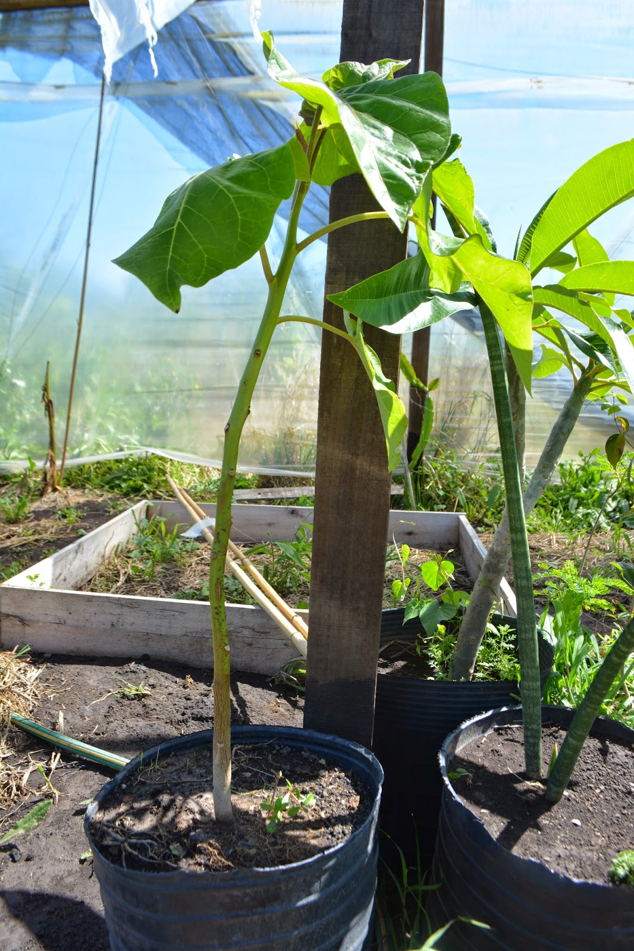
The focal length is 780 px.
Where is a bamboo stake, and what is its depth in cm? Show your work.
Position in the image: (244, 576)
Endpoints: (168, 475), (304, 656)
Size in the image = √((304 − 168)² + (656 − 475)²) = 226 px
True size ≈ 36.5 cm
Depth = focal length × true size / size in the image = 780 × 36.5 / 226 = 126.0 cm
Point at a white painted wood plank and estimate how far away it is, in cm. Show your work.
Position in the image: (476, 563)
Endpoints: (460, 516), (516, 616)
Size in the image = √((516 − 460)² + (616 − 516)²) = 115 px
True size ≈ 23.5 cm
Depth = focal length × true size / size in the image = 780 × 23.5 / 115 = 159.4 cm
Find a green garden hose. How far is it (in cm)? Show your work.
Position in the image: (69, 744)
Endpoints: (12, 719), (124, 765)
Size in the image = √((124 − 12)² + (765 − 719)²) = 121 px
True size ≈ 17.4 cm
Depth = focal length × true size / size in the image = 780 × 17.4 / 121 = 112.2 cm
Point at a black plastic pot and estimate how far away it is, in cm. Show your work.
Position in the image: (424, 739)
Endpoints: (388, 860), (494, 616)
Size in the image = √((494 − 388)² + (860 − 616)²) = 266 px
True size ≈ 34.5 cm
Depth = focal length × true size / size in the image = 780 × 34.5 / 266 = 101.2 cm
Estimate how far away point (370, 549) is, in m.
0.91
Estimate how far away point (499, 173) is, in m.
2.30
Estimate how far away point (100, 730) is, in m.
1.18
